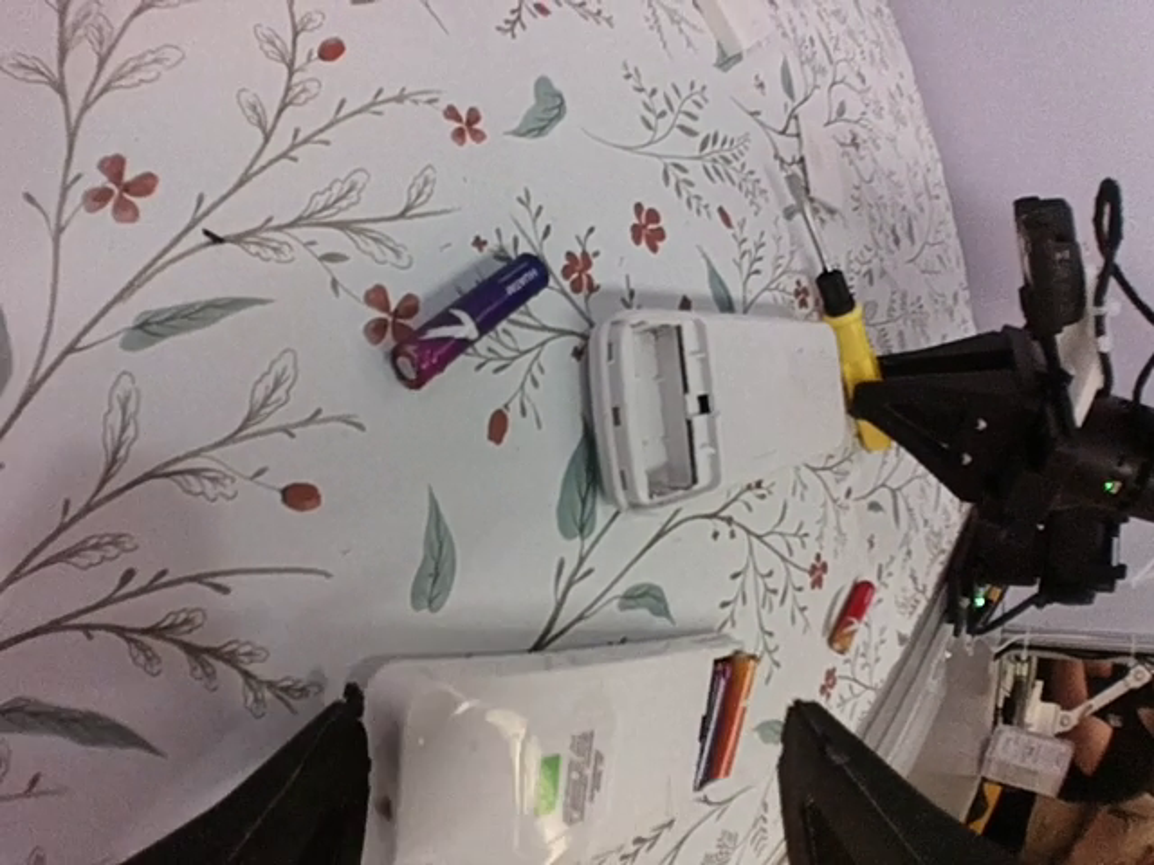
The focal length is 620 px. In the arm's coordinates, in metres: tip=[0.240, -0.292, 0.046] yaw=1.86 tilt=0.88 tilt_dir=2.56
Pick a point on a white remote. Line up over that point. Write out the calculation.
White remote: at (525, 759)
Spot straight below the gripper: (487, 696)
Gap right in the image ≈ 0.009 m
Gap up in the image ≈ -0.017 m
Image right, in the arm's axes = (cos(yaw), sin(yaw)) = (cos(1.86), sin(1.86)) = (-0.285, 0.958)
Image up, in the arm's axes = (-sin(yaw), cos(yaw)) = (-0.958, -0.285)
Move = gap right · image right + gap up · image up = 0.009 · (-0.285, 0.958) + (-0.017) · (-0.958, -0.285) = (0.014, 0.013) m
Goal = tip + move = (0.240, -0.292) + (0.014, 0.013) = (0.254, -0.279) m
Length of the move = √(0.014² + 0.013²) = 0.019 m
Lined up to begin with (within 0.02 m)? 0.019 < 0.02, so yes
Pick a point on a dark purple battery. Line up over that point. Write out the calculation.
Dark purple battery: at (471, 323)
Spot straight below the gripper: (487, 696)
Gap right in the image ≈ 0.004 m
Gap up in the image ≈ 0.075 m
Image right, in the arm's axes = (cos(yaw), sin(yaw)) = (cos(1.86), sin(1.86)) = (-0.285, 0.958)
Image up, in the arm's axes = (-sin(yaw), cos(yaw)) = (-0.958, -0.285)
Move = gap right · image right + gap up · image up = 0.004 · (-0.285, 0.958) + 0.075 · (-0.958, -0.285) = (-0.073, -0.018) m
Goal = tip + move = (0.240, -0.292) + (-0.073, -0.018) = (0.167, -0.310) m
Length of the move = √((-0.073)² + (-0.018)²) = 0.075 m
Lined up to begin with (within 0.02 m)? 0.075 ≥ 0.02, so no
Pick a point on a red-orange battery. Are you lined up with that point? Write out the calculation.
Red-orange battery: at (851, 615)
Spot straight below the gripper: (487, 696)
Gap right in the image ≈ 0.222 m
Gap up in the image ≈ -0.029 m (measured in the arm's xy plane; from this camera angle, the point appears above the landing spot)
Image right, in the arm's axes = (cos(yaw), sin(yaw)) = (cos(1.86), sin(1.86)) = (-0.285, 0.958)
Image up, in the arm's axes = (-sin(yaw), cos(yaw)) = (-0.958, -0.285)
Move = gap right · image right + gap up · image up = 0.222 · (-0.285, 0.958) + (-0.029) · (-0.958, -0.285) = (-0.035, 0.221) m
Goal = tip + move = (0.240, -0.292) + (-0.035, 0.221) = (0.205, -0.071) m
Length of the move = √((-0.035)² + 0.221²) = 0.224 m
Lined up (within 0.02 m)? 0.224 ≥ 0.02, so no
